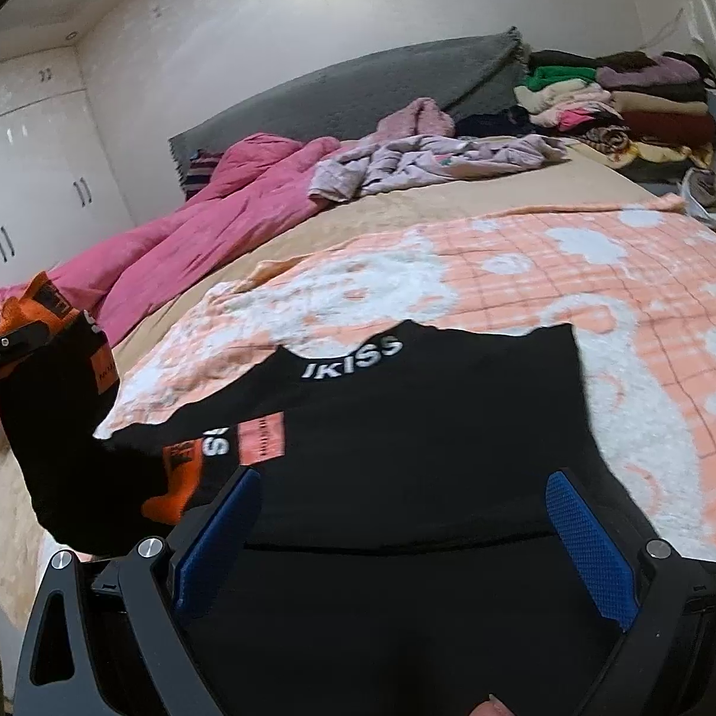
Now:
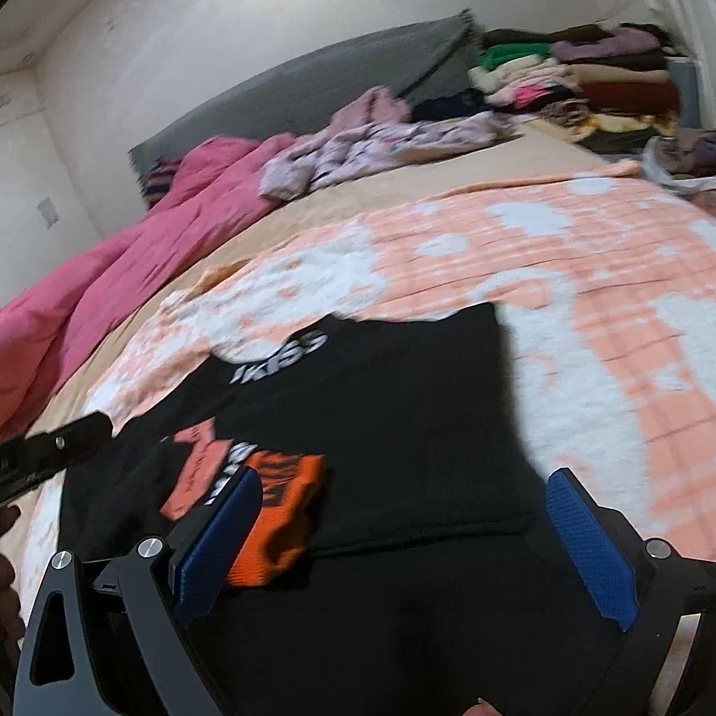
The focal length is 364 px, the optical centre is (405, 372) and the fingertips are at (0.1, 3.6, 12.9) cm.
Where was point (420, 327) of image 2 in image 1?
[502, 341]
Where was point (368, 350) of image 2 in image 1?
[448, 359]
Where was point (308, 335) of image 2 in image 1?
[386, 339]
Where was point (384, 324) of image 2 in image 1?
[468, 334]
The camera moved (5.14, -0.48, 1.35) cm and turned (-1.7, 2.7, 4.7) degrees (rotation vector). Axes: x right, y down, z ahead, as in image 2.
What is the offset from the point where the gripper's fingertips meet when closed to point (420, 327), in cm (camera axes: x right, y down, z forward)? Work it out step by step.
In image 1: (502, 341)
Lens distortion: small
Without the rotation = (502, 341) rotated by (1.7, -2.7, -4.7) degrees = (481, 323)
Disparity in x = 481 - 420 = 61 px
Pixels from centre = 481 - 405 = 76 px
Depth = (focal length * move right - pixels from centre * move ahead) / disparity = (364 * 5.14 - 76 * 1.35) / 61 = (1870.96 - 102.6) / 61 = 1768.36 / 61 = 29.0 cm
Right of the camera = (x - centre x) * depth / focal length = (420 - 405) * 29.0 / 364 = 1.2 cm
Down from the camera = (y - centre y) * depth / focal length = (327 - 372) * 29.0 / 364 = -3.6 cm
Offset = (right, down, depth) - fingertips = (1.2, -3.6, 29.0) - (0.1, 3.6, 12.9) = (1.1, -7.2, 16.1) cm
Would the fingertips close on that exact spot? no
